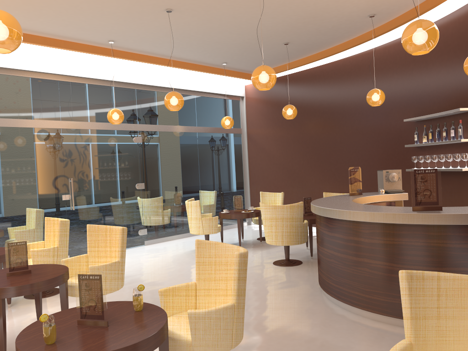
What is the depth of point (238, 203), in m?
8.39
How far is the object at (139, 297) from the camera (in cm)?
270.4
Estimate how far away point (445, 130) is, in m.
6.30
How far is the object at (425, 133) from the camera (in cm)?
679.5
